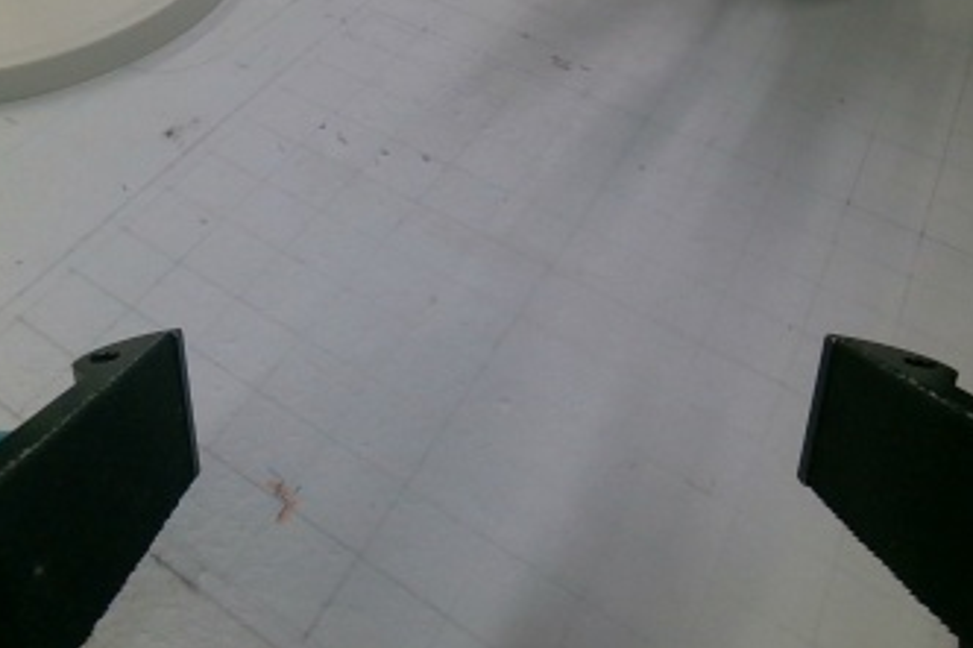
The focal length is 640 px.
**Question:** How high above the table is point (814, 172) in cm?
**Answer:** 0.0 centimeters

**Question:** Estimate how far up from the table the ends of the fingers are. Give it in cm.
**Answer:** 5.2 centimeters

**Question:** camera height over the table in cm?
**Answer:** 15.2 centimeters

